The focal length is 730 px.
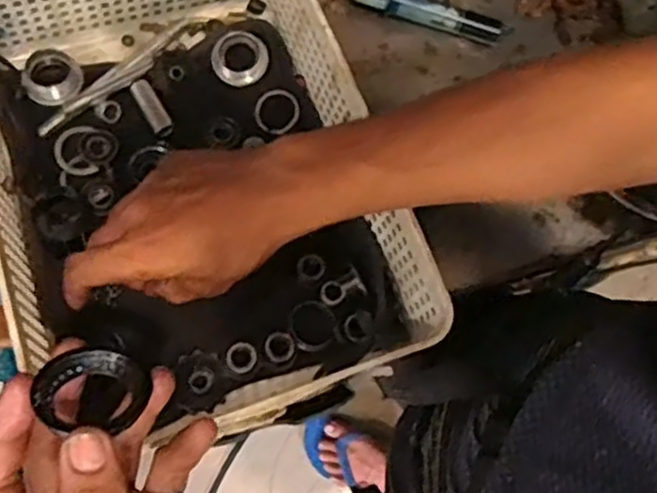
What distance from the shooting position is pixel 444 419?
0.50m

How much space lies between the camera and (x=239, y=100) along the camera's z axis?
556 mm

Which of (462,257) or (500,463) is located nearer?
(500,463)

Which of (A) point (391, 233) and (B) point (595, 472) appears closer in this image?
(B) point (595, 472)

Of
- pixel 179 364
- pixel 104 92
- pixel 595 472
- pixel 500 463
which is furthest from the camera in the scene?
pixel 104 92

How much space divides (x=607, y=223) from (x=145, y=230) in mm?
357

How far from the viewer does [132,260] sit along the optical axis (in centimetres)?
41.7

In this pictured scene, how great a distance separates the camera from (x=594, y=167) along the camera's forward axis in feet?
1.27

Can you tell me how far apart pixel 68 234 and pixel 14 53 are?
0.17 meters

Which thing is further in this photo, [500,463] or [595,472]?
[500,463]

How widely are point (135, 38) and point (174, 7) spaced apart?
0.129 ft

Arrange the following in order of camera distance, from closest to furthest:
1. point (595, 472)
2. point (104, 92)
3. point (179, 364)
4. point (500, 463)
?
point (595, 472)
point (500, 463)
point (179, 364)
point (104, 92)

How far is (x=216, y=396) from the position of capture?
1.577ft

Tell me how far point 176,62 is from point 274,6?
0.09m

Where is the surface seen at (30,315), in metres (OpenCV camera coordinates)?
(-0.188, 0.043, 0.462)

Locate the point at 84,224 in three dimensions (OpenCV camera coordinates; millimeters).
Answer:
(-159, -15, 472)

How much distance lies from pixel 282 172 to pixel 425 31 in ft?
0.80

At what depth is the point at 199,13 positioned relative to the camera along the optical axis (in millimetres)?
574

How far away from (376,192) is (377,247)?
0.11 metres

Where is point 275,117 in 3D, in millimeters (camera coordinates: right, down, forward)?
(-41, -99, 551)

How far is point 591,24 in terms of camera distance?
1.980 feet

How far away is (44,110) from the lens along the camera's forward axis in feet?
1.73

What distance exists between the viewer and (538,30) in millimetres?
595
